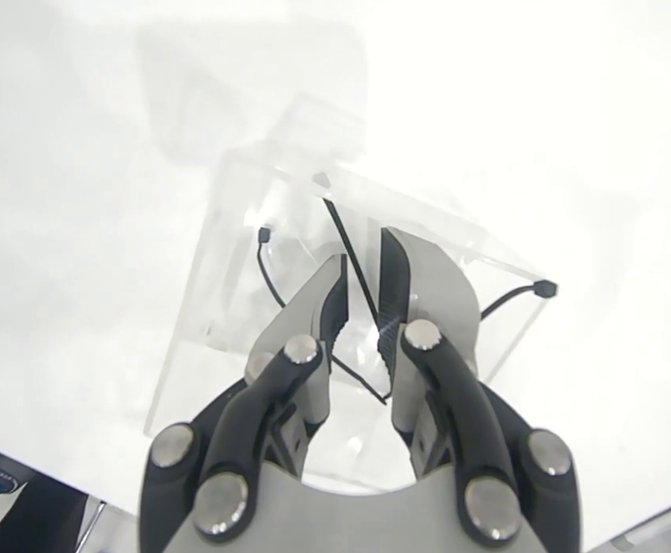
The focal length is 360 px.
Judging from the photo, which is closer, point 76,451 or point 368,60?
point 368,60

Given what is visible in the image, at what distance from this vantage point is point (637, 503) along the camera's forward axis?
20.3 centimetres

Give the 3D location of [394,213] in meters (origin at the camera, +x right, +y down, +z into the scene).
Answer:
(0.023, -0.024, 0.130)

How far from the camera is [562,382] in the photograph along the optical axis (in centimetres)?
16.5

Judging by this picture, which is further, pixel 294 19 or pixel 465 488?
pixel 294 19

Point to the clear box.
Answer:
(202,272)

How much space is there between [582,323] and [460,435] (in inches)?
4.71

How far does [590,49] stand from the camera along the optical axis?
0.342 ft

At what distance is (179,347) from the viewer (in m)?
0.157

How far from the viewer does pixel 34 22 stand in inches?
4.15

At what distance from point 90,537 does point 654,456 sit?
165.6cm

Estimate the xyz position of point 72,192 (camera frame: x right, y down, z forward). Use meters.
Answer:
(-0.090, -0.030, 0.128)

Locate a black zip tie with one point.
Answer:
(339,226)

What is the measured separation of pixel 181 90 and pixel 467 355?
11.7 centimetres

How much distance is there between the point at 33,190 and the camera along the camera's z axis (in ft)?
0.419

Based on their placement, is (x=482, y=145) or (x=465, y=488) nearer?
(x=465, y=488)

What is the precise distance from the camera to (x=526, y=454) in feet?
0.220

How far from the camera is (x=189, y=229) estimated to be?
0.133 metres

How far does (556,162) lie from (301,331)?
108 millimetres
